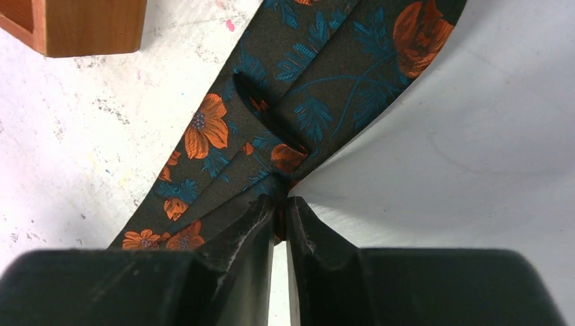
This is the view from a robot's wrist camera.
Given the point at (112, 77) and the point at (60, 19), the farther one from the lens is the point at (112, 77).
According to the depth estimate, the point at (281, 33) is 5in from the camera.
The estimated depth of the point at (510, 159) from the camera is 4in.
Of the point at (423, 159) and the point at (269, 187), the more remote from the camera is the point at (269, 187).
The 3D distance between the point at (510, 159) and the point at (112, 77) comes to 8in.
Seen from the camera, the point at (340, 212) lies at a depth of 6in.
